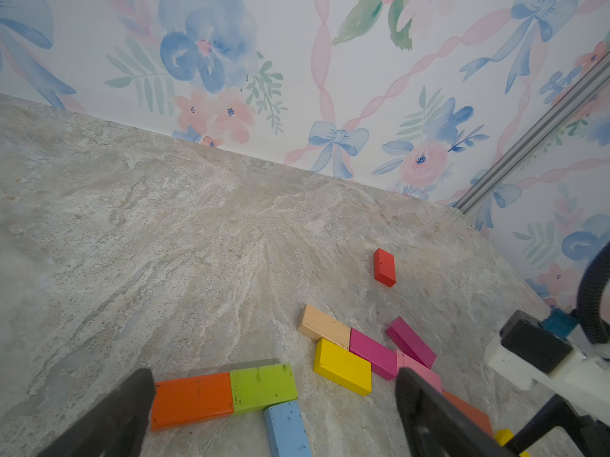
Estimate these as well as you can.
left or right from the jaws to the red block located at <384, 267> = right
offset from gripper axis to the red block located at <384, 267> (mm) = right by 170 / down by 138
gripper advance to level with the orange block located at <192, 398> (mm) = 60
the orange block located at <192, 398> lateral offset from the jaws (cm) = left by 6.4
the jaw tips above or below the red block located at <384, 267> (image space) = below
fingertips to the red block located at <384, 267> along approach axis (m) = 0.270
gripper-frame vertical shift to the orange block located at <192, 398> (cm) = down by 10.9
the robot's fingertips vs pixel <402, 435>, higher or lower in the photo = higher
